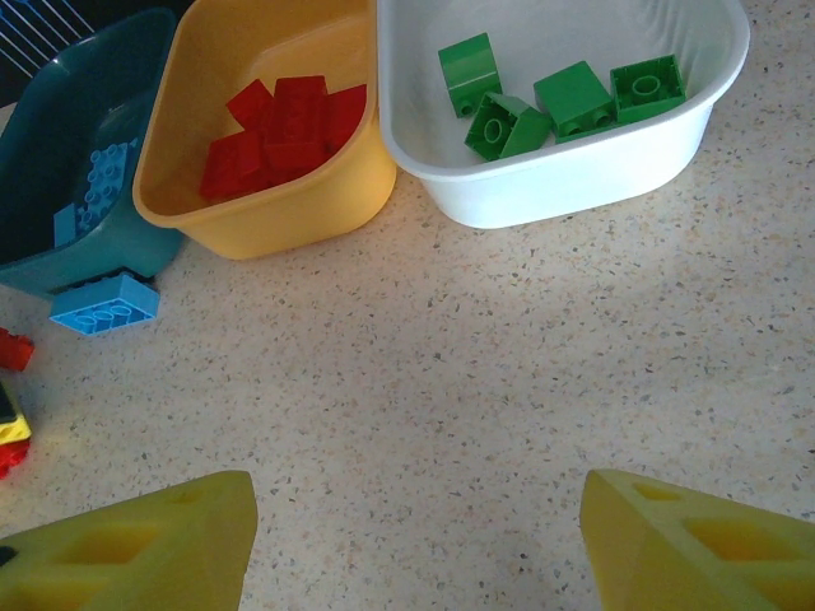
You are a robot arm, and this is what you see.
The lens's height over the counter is 233 mm.
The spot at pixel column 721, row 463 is 0 mm above the counter.
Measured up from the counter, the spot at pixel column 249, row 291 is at 0 mm.
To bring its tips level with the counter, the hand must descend 140 mm.
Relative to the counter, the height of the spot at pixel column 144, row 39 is 49 mm.
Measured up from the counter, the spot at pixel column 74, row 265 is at 48 mm.
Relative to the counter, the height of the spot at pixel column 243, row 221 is 50 mm.
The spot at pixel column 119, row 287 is 31 mm above the counter.
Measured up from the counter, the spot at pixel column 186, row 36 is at 62 mm.
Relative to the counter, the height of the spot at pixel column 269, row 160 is 36 mm.
